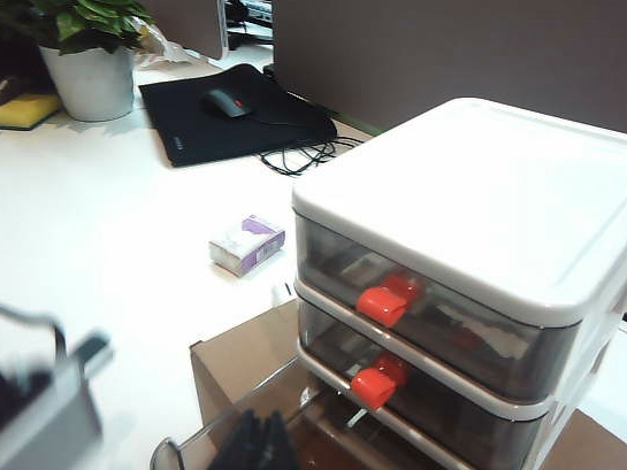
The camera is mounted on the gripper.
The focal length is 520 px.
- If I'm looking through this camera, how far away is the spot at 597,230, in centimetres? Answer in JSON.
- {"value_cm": 20.6}
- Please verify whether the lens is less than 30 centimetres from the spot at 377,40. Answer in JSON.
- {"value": false}
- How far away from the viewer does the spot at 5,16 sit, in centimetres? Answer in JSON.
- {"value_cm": 81.4}
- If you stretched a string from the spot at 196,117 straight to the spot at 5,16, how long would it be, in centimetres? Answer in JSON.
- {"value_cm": 32.3}
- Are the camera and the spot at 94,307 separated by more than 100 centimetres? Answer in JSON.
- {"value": false}
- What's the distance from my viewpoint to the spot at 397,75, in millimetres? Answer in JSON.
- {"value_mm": 798}
